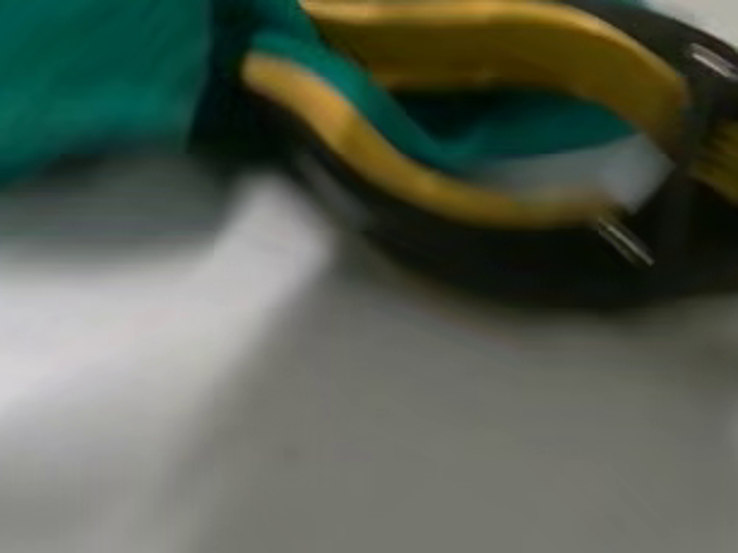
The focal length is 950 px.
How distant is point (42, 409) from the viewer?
15.1cm

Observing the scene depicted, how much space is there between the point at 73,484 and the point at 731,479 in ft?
0.363

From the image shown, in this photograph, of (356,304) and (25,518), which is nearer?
(25,518)

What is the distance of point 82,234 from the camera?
0.636 ft

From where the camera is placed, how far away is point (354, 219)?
20.5cm

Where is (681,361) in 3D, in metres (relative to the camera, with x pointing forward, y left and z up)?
(0.193, -0.064, -0.017)

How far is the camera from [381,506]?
147mm

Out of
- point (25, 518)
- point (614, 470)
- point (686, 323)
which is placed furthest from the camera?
point (686, 323)

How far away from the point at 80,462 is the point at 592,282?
0.337 feet

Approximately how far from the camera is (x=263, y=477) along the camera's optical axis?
0.486 ft

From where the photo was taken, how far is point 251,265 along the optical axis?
0.195m

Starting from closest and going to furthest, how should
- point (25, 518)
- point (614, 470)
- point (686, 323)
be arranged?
point (25, 518) < point (614, 470) < point (686, 323)

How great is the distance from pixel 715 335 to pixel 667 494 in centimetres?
5.4

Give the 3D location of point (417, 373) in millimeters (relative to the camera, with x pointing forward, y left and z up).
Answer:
(176, -9, -18)

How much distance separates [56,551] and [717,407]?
0.123m

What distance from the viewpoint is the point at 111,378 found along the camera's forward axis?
16.1 centimetres

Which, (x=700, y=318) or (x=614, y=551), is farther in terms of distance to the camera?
(x=700, y=318)

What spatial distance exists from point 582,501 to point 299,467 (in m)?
0.047

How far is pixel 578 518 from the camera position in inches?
6.02

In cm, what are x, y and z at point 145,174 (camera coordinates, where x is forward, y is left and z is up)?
(21.5, 5.1, 2.3)

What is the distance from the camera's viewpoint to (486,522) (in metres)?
0.148

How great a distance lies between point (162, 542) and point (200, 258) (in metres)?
0.073
